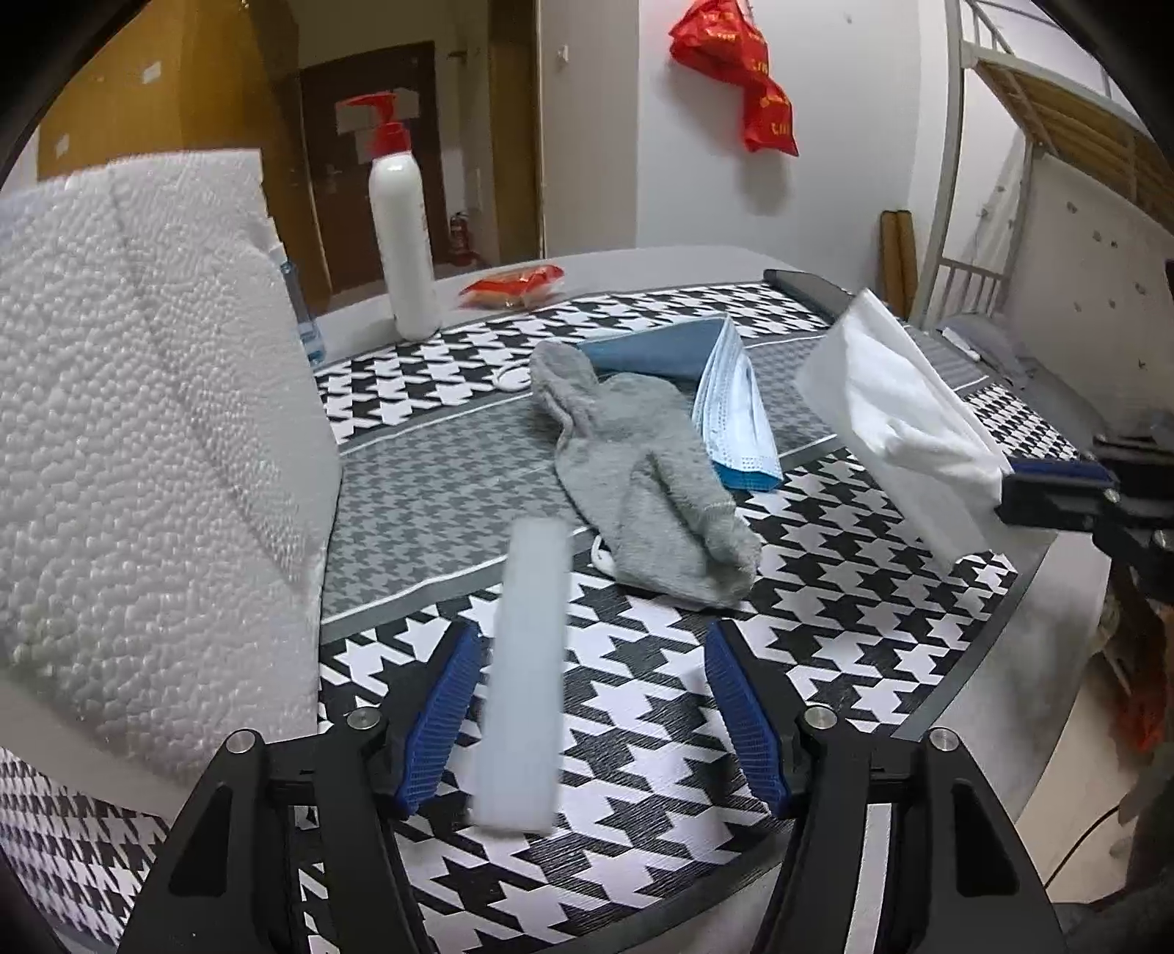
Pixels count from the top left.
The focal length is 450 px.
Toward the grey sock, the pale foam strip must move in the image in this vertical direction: up.
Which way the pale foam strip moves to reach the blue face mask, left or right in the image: right.
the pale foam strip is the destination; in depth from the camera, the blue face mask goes closer
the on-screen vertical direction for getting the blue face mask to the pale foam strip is down
